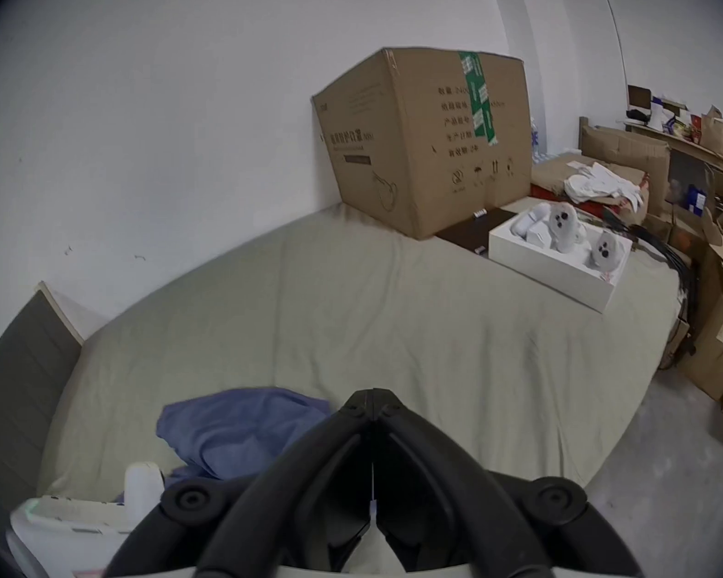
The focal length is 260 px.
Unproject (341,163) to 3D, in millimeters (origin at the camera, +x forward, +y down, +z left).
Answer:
(949, -491, 80)

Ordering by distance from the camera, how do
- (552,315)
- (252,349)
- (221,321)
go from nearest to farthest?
1. (552,315)
2. (252,349)
3. (221,321)

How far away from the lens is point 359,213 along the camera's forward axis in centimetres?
94.6

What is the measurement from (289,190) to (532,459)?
113.2 cm

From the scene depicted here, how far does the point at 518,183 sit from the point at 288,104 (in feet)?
3.012

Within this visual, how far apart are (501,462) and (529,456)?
0.035 metres

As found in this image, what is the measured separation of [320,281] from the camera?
619 mm

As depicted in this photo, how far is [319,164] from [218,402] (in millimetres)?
978

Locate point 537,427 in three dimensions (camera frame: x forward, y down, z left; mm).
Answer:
(239, 170, -212)

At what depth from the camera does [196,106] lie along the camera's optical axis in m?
0.699

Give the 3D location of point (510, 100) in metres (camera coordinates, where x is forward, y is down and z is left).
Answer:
(0.567, -0.570, -0.446)

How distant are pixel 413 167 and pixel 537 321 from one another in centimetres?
43.6

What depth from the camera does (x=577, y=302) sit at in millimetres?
367

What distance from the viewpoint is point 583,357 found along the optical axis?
0.931 ft

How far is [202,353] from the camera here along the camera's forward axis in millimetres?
503

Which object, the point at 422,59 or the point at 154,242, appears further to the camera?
the point at 154,242

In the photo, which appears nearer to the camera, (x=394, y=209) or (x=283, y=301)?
(x=283, y=301)

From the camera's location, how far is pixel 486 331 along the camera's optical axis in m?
0.383

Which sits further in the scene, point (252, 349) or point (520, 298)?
point (252, 349)

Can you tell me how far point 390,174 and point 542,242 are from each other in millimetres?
422

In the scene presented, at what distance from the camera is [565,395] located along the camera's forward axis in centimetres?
25.5

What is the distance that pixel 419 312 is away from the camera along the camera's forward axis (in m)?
0.458

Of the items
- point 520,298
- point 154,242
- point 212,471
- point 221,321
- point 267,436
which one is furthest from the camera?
point 154,242
